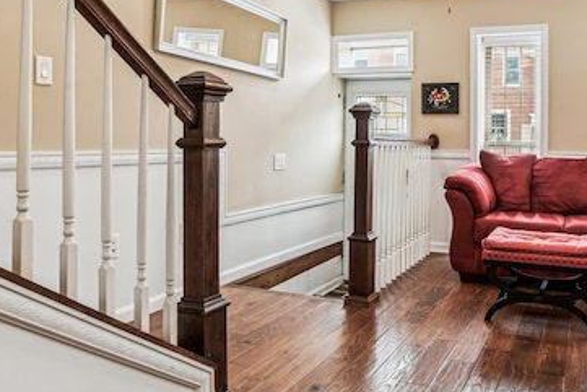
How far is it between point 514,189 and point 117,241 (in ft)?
9.40

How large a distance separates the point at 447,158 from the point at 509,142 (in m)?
0.59

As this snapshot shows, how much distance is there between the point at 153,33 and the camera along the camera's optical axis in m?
3.49

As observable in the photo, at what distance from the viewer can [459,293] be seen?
12.2ft

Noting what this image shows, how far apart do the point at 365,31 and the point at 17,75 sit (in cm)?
348

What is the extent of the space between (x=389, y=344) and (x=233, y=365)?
758 mm

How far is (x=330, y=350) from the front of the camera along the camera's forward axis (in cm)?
271

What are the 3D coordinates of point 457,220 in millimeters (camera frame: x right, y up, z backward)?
(1191, -177, -3964)

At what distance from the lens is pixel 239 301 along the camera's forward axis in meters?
3.60

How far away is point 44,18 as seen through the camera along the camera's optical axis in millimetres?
2870

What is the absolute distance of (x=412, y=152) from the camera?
4485 millimetres

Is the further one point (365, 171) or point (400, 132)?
point (400, 132)

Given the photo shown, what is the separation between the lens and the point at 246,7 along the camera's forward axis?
4251mm

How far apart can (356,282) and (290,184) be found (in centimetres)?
159

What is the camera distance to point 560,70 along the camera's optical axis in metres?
4.68

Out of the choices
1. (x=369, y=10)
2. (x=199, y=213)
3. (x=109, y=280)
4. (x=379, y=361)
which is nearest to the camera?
(x=109, y=280)

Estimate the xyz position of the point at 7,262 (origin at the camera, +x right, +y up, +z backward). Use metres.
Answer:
(-1.25, -0.30, -2.74)

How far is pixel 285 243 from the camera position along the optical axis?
4.77 meters

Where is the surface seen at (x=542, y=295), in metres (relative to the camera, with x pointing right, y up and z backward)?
(1.37, -0.55, -2.94)

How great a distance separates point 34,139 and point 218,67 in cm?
148

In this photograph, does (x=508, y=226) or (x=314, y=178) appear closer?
(x=508, y=226)

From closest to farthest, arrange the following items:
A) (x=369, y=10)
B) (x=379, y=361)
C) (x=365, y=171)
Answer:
(x=379, y=361)
(x=365, y=171)
(x=369, y=10)

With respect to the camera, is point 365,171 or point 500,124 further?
point 500,124
